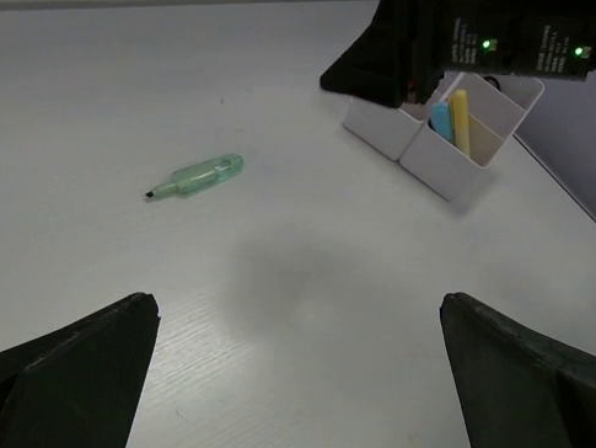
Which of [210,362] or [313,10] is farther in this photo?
[313,10]

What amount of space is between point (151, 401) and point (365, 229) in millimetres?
292

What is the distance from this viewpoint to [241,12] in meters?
0.72

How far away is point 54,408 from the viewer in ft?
0.31

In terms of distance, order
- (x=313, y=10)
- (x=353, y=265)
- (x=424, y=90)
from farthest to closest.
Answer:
1. (x=313, y=10)
2. (x=353, y=265)
3. (x=424, y=90)

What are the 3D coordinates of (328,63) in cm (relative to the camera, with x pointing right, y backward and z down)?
(4.6, -72.3, -23.7)

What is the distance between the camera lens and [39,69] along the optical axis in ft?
1.74

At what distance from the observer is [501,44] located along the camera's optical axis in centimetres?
32.0

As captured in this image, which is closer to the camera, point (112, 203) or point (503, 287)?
point (112, 203)

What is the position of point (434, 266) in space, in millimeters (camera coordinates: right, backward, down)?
(158, -548, 49)

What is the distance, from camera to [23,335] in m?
0.36

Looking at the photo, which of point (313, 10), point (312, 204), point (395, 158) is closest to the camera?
point (312, 204)

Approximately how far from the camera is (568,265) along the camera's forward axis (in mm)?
631

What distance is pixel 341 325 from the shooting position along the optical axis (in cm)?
46.0

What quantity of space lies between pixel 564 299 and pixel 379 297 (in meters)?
0.27

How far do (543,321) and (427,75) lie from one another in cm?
36.1

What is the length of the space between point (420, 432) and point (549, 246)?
14.12 inches

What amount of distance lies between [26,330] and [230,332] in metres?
0.16

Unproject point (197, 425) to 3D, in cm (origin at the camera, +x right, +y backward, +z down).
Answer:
(-7.8, -36.5, 15.5)

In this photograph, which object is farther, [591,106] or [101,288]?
[591,106]

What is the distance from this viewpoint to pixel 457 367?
0.440ft

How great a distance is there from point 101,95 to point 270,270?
27.1cm

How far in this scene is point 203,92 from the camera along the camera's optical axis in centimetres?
59.3
